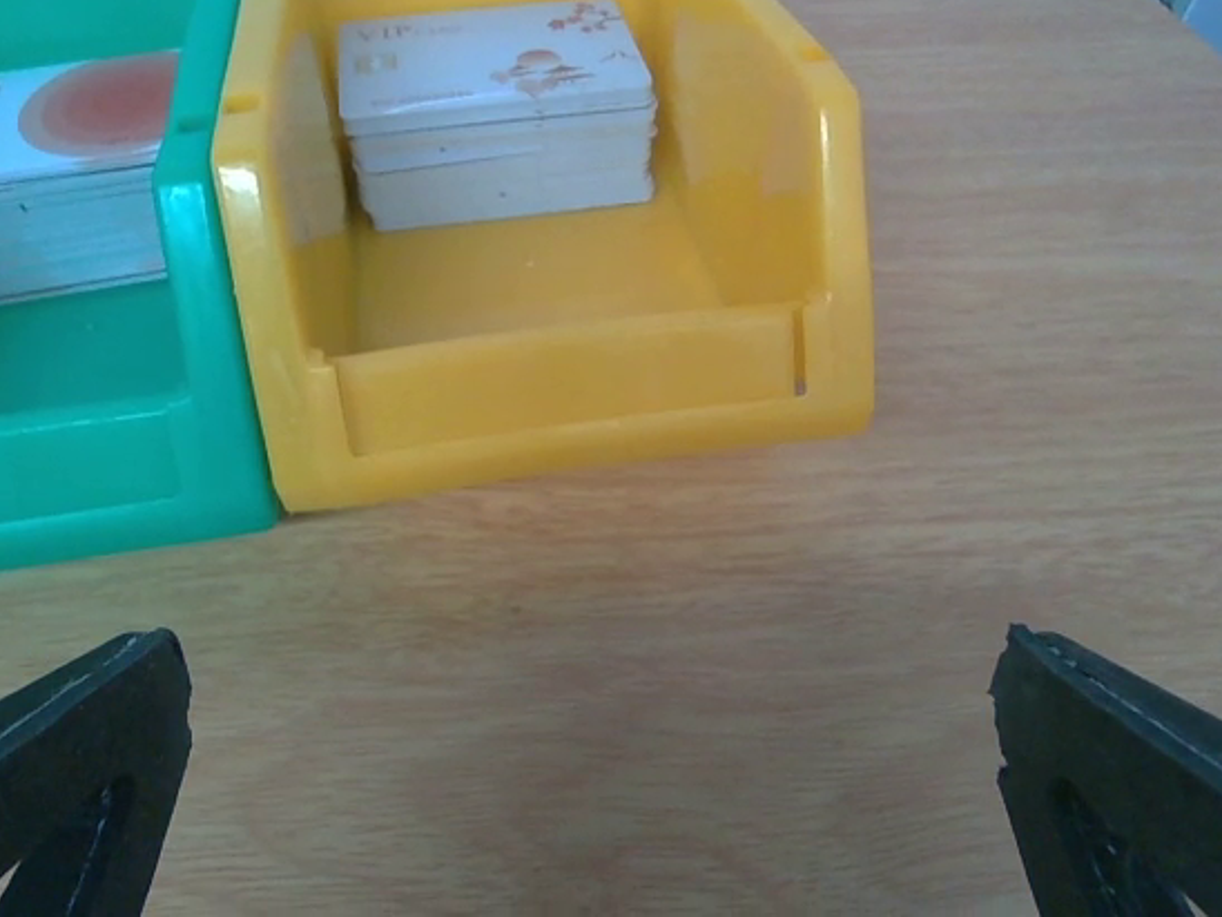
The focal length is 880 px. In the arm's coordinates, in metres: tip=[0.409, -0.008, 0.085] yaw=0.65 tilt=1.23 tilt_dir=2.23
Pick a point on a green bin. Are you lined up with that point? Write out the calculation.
Green bin: pixel (65, 427)
Spot straight below the gripper: (594, 877)
Offset right in the picture ≈ -0.097 m
Offset up in the picture ≈ 0.061 m
Picture right, in the arm's axes = (cos(yaw), sin(yaw)) = (cos(0.65), sin(0.65)) = (0.796, 0.605)
Picture up, in the arm's axes = (-sin(yaw), cos(yaw)) = (-0.605, 0.796)
Move = offset right × picture right + offset up × picture up = -0.097 × (0.796, 0.605) + 0.061 × (-0.605, 0.796) = (-0.114, -0.010) m
Goal = tip + move = (0.409, -0.008) + (-0.114, -0.010) = (0.295, -0.018) m
Distance to move = √((-0.114)² + (-0.010)²) = 0.114 m
Lined up (within 0.02 m)? 0.114 ≥ 0.02, so no
